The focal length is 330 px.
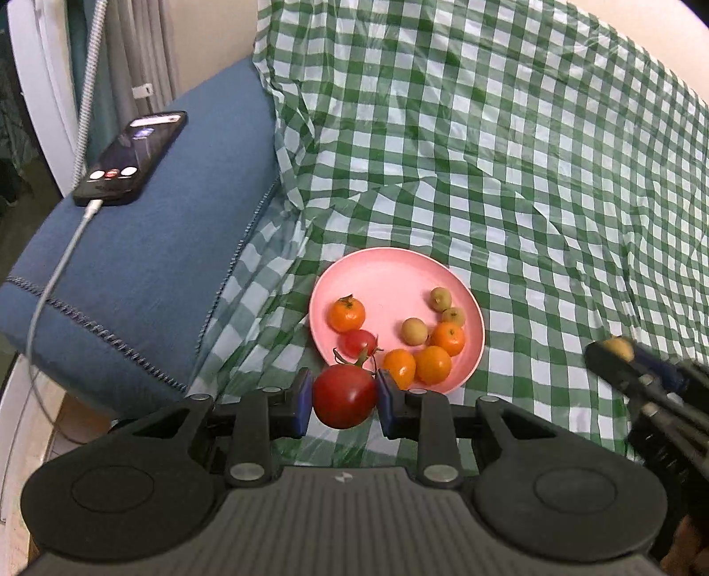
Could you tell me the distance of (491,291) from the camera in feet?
1.375

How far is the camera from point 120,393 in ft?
0.607

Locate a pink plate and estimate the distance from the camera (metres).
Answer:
(390, 275), 0.403 metres

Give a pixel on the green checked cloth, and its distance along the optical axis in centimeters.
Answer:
[531,155], 53.4 centimeters

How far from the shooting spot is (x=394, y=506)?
0.162 ft

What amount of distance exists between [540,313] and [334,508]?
0.448 meters

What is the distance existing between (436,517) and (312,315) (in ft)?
0.972

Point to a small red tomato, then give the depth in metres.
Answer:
(358, 342), 0.327 metres

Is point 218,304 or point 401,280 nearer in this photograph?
point 218,304

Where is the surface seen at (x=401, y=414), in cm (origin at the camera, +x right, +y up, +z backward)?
(1.8, -3.7, -9.7)

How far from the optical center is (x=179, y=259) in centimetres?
25.1

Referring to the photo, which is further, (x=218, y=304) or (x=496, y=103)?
(x=496, y=103)

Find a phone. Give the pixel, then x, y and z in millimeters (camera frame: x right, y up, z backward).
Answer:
(131, 157), at (-204, 131, -247)

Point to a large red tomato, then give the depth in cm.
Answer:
(344,401), 13.0 cm

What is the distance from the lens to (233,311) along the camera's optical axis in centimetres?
30.9

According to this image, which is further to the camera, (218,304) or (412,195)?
(412,195)

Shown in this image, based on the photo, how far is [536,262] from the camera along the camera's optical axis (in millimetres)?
461

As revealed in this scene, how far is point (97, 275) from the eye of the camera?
19.2cm

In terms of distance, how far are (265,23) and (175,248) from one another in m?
0.492

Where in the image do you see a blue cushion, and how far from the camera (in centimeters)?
(146, 265), 22.2 centimeters

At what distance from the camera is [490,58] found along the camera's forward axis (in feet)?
1.538

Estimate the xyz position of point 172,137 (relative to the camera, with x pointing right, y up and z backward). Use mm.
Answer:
(-179, 163, -280)

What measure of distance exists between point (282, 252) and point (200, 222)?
123mm
